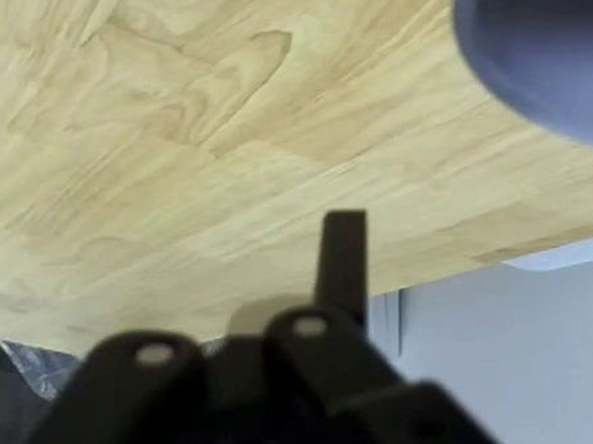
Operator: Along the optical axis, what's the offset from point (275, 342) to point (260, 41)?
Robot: 0.281 metres
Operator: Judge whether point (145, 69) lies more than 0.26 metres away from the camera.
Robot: yes
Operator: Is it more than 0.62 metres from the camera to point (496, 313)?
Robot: yes
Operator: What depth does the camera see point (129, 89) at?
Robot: 0.467 metres
